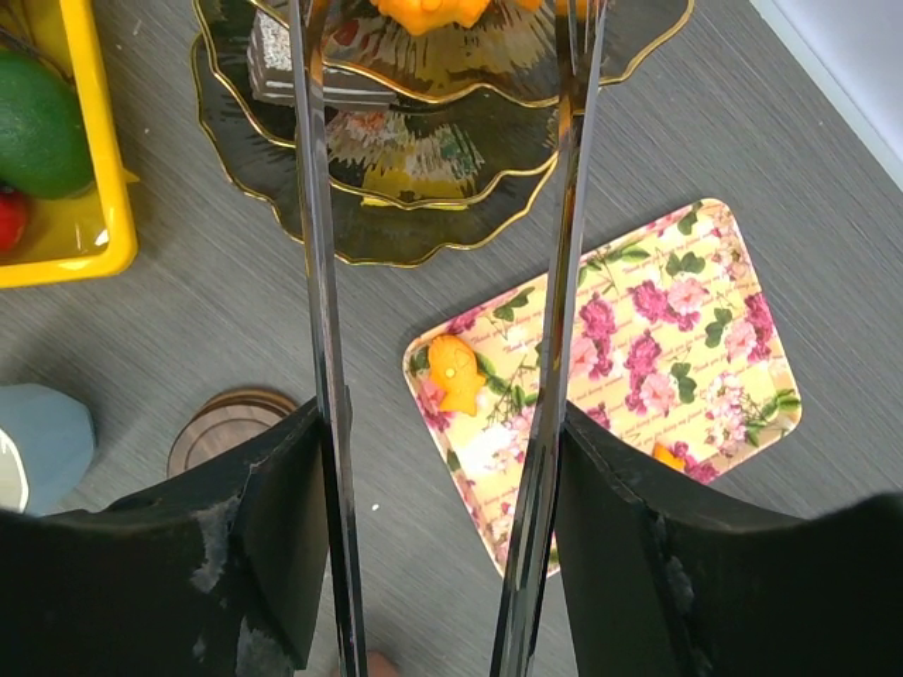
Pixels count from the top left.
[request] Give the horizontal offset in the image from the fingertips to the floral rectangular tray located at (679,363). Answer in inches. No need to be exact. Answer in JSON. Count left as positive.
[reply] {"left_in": -7}
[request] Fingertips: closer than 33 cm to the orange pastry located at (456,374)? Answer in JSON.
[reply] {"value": true}
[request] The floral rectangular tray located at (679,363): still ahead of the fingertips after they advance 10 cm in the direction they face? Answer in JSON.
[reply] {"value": true}
